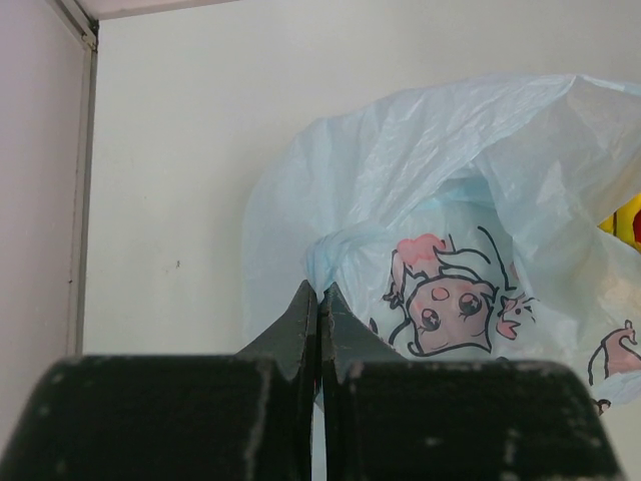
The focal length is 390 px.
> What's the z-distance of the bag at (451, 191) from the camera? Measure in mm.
about 394 mm
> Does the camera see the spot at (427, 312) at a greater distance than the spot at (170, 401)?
yes
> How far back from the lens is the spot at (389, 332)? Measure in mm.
about 382 mm
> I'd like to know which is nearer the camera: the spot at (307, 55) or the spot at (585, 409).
the spot at (585, 409)
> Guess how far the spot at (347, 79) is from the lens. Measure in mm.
about 494 mm
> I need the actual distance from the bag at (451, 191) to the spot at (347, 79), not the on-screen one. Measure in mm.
about 210 mm
